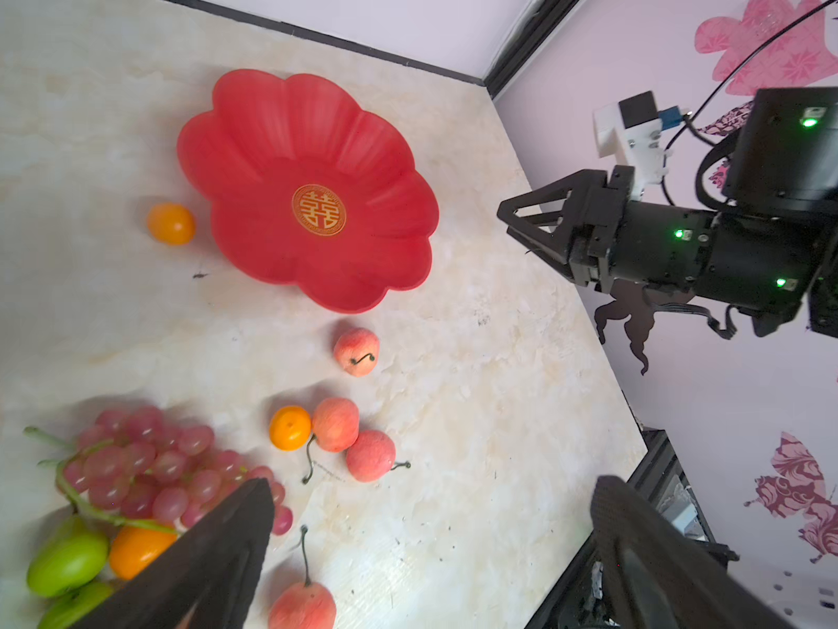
Prompt: Before grasping, the arm should get the green pear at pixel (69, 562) into the image centre. Should the camera yaw left or right?
Response: Left.

Prompt: To close the horizontal gap between the green pear and the gripper by moving only the gripper, should it be shifted right or left?
Response: Left.

Prompt: If depth keying removed only the more distant of the peach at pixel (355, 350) and the green pear, would the green pear stay in the picture?
Response: Yes.

Prompt: If a function returns true when its first argument is nearer the camera, does `check(the peach, the green pear)` return true?
Response: No.

